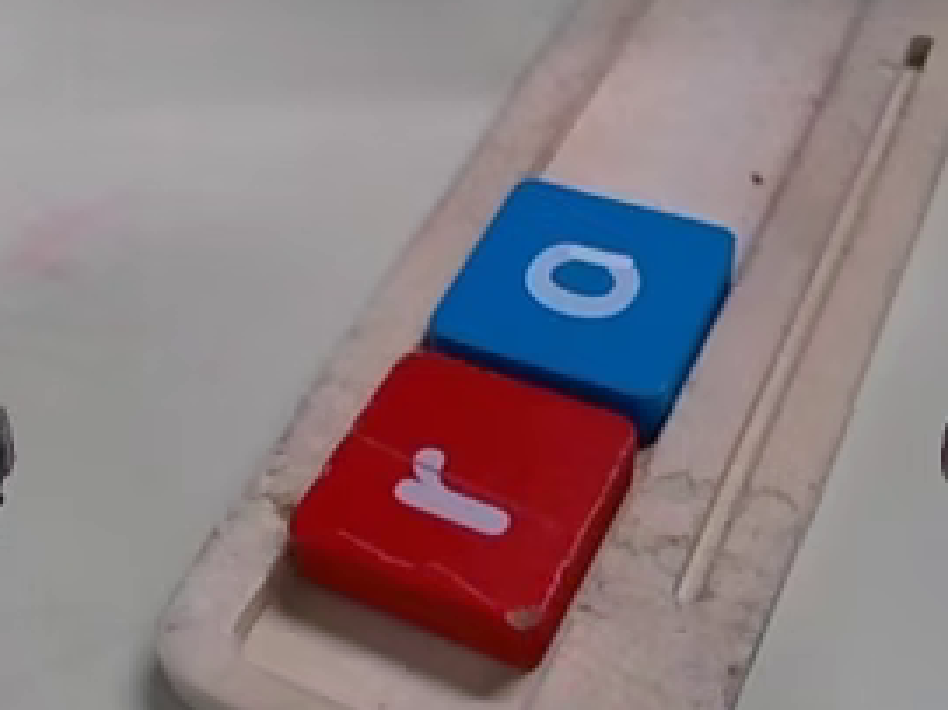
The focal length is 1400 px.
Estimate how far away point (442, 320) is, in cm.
17.5
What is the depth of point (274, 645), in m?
0.161
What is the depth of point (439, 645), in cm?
15.4
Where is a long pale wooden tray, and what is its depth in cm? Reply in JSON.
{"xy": [760, 75], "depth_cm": 22.1}
